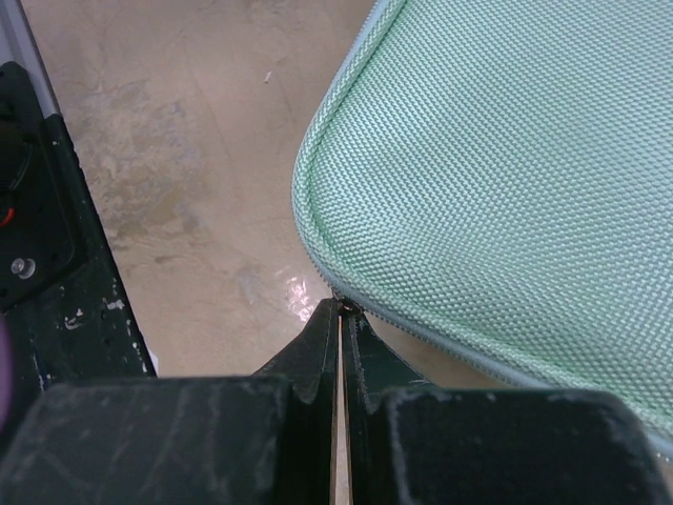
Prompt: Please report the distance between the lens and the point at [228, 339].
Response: 22.0 cm

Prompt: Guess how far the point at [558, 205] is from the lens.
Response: 12.8 cm

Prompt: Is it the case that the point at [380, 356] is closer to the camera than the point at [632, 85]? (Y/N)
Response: Y

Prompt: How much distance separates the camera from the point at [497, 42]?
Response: 15.0 cm

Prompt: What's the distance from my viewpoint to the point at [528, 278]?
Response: 12.2 cm

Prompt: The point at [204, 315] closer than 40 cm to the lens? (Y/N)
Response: Y

